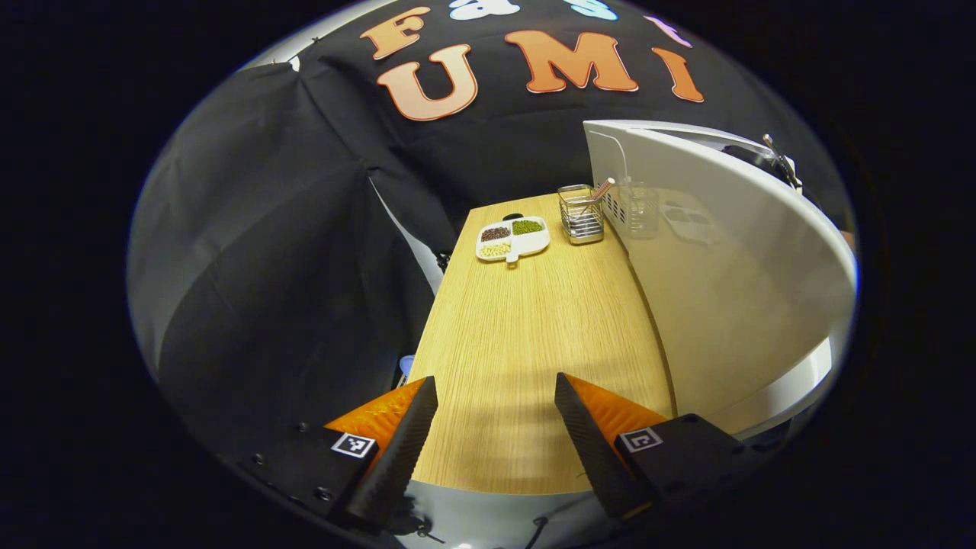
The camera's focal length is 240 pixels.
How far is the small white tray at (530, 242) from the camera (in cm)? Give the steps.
Real span ≈ 17.2 cm
Edges: (475, 249), (549, 233)
Span in the image = √((549 - 475)² + (249 - 233)²) = 76 px
Depth = focal length × real span / span in the image = 240 × 17.2 / 76 = 54.3 cm
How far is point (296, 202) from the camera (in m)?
0.46
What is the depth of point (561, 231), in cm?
54.9
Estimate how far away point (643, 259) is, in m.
0.32
